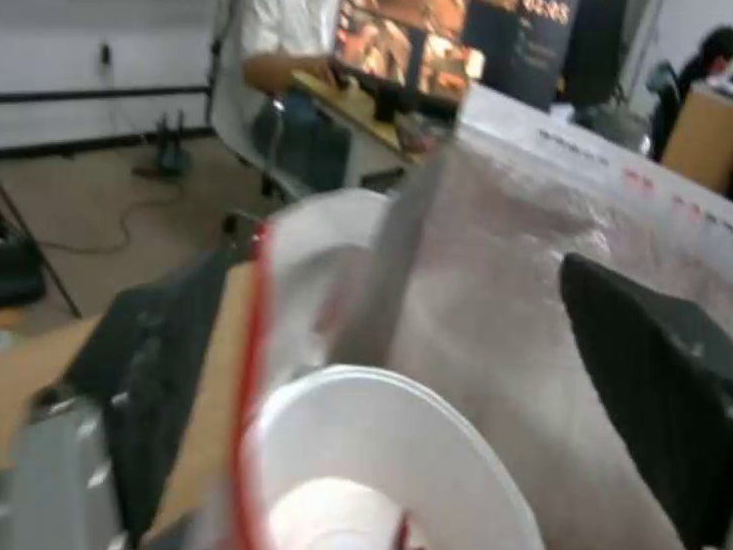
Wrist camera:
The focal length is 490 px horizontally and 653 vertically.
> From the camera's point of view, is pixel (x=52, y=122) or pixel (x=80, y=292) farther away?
Pixel (x=52, y=122) is the farther one.
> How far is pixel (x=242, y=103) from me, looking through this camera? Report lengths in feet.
Around 6.4 feet.
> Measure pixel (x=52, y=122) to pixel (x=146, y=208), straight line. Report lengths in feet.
roughly 2.1 feet
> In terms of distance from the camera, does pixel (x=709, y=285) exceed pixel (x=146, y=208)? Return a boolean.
false
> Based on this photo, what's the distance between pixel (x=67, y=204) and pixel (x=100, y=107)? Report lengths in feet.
Just about 1.8 feet.
